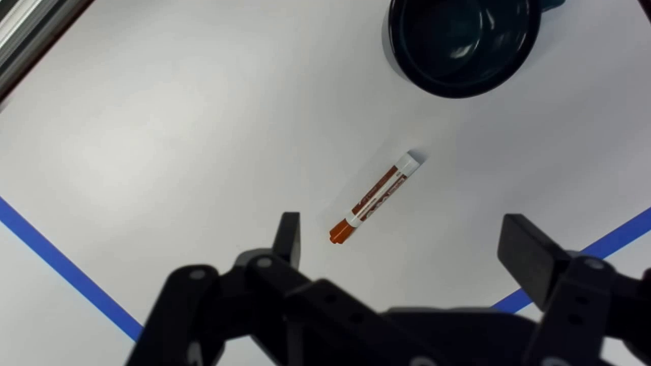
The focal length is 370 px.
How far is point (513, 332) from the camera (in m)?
0.089
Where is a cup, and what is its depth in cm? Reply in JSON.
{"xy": [457, 42], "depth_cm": 32.4}
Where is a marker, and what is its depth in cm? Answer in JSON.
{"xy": [405, 166], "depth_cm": 37.8}
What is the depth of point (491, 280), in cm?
41.2
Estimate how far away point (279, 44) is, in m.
0.352
